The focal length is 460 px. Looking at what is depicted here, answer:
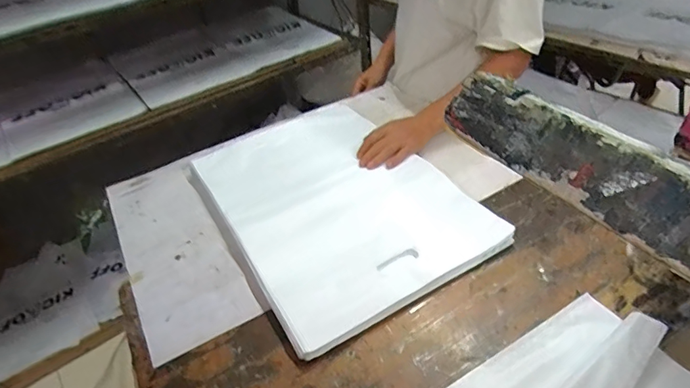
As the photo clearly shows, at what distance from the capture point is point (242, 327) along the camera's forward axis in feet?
2.051

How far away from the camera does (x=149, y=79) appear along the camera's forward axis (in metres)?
1.557

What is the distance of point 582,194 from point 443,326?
0.443 m

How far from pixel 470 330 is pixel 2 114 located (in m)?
1.505

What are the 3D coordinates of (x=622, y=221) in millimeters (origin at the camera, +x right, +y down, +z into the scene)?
(107, 11, 176)

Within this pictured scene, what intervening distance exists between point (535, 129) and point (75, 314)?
1922mm

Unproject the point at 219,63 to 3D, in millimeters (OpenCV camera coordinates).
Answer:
(-486, -504, 1759)

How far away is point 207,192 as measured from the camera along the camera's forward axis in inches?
31.96

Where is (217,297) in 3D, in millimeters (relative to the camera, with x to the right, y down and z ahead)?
(-187, 151, 665)

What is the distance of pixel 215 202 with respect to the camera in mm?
782

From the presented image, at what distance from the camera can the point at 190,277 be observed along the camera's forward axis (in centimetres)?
69.0

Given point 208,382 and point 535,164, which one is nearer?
point 535,164

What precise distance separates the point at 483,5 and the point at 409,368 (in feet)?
2.155

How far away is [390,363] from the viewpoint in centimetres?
56.8

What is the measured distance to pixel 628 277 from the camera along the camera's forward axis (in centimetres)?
63.0

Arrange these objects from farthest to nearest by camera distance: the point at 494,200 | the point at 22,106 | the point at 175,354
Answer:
the point at 22,106 > the point at 494,200 > the point at 175,354

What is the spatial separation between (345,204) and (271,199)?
129 mm

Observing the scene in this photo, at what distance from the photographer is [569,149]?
0.197 m

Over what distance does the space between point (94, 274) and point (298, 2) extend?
53.52 inches

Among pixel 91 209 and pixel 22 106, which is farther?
pixel 91 209

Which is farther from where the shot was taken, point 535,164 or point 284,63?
point 284,63

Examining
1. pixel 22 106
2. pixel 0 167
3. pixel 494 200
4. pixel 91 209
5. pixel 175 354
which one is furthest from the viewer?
pixel 91 209

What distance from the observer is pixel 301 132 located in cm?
93.1
